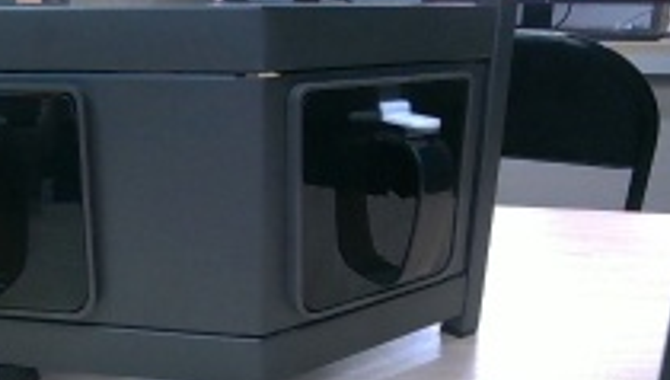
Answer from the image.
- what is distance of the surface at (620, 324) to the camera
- 31.7 cm
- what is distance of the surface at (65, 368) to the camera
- 22.7 cm
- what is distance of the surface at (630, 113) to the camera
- 92.2 cm
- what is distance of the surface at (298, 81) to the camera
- 20.1 cm
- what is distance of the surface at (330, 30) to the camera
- 20.6 cm
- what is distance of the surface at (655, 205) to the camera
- 166.5 cm
